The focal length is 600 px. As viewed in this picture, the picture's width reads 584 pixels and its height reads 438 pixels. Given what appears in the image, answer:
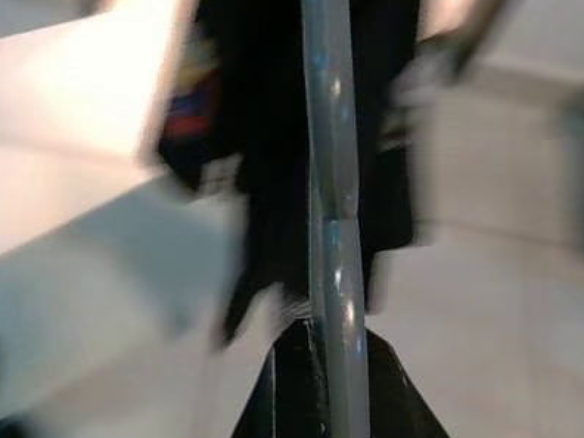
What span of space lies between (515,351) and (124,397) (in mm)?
602

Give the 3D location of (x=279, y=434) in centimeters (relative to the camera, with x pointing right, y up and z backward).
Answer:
(-0.2, -2.6, -7.0)

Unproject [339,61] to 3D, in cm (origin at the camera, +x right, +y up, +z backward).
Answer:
(0.5, 1.7, -6.7)

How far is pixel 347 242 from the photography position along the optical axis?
2.75 inches

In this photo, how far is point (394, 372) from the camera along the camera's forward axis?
0.277 ft

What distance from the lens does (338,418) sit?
67mm

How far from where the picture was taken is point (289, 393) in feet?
0.249

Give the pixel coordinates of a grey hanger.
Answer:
(328, 185)

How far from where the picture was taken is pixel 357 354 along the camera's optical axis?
69mm

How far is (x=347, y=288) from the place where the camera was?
0.229 ft

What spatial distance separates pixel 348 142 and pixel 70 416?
2.872 feet

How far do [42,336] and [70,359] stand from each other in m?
0.056

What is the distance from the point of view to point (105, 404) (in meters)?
0.838

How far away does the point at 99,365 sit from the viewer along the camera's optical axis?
86.2 centimetres

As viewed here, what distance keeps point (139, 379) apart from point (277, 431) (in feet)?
2.771

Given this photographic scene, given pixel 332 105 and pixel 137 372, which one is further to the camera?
pixel 137 372

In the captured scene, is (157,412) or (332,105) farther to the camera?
(157,412)
